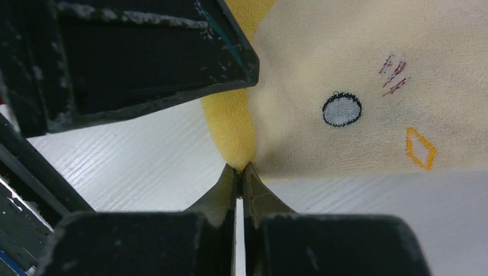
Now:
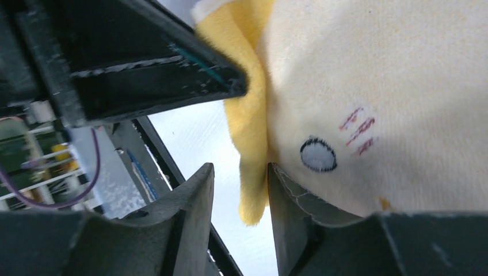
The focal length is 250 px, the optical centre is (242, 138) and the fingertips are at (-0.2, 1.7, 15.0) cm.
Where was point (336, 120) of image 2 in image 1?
[374, 67]
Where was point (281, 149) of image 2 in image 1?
[293, 116]
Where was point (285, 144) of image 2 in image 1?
[300, 108]
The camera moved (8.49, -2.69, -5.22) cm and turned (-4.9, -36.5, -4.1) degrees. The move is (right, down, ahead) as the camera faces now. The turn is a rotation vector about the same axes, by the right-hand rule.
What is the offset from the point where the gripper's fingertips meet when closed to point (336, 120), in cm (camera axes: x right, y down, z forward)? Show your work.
Same point in image 1: (374, 67)
Lens distortion: small
Corrected for the turn = (374, 67) rotated by (4.9, 36.5, 4.1) degrees = (803, -20)
Parallax in x = 803 − 336 = 467 px
Pixels from centre = 803 − 242 = 561 px
Depth = (focal length × move right − pixels from centre × move ahead) / parallax = (250 × 8.49 − 561 × (-5.22)) / 467 = (2122.5 − (-2928.42)) / 467 = 5050.92 / 467 = 10.8 cm
Right of the camera = (x − centre x) × depth / focal length = (336 − 242) × 10.8 / 250 = 4.1 cm
Down from the camera = (y − centre y) × depth / focal length = (120 − 138) × 10.8 / 250 = -0.8 cm
From the fingertips = (right, down, depth) − fingertips = (4.1, -0.8, 10.8) − (-0.2, 1.7, 15.0) = (4.3, -2.5, -4.2) cm
Is that point where the fingertips would close? no
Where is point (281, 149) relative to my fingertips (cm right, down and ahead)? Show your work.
Same point in image 1: (293, 116)
Lens distortion: small
Corrected for the turn = (293, 116) rotated by (4.9, 36.5, 4.1) degrees = (526, 91)
Parallax in x = 526 − 281 = 245 px
Pixels from centre = 526 − 242 = 284 px
Depth = (focal length × move right − pixels from centre × move ahead) / parallax = (250 × 8.49 − 284 × (-5.22)) / 245 = (2122.5 − (-1482.48)) / 245 = 3604.98 / 245 = 14.7 cm
Right of the camera = (x − centre x) × depth / focal length = (281 − 242) × 14.7 / 250 = 2.3 cm
Down from the camera = (y − centre y) × depth / focal length = (149 − 138) × 14.7 / 250 = 0.6 cm
From the fingertips = (right, down, depth) − fingertips = (2.3, 0.6, 14.7) − (-0.2, 1.7, 15.0) = (2.5, -1.1, -0.3) cm
Is that point where the fingertips would close? maybe
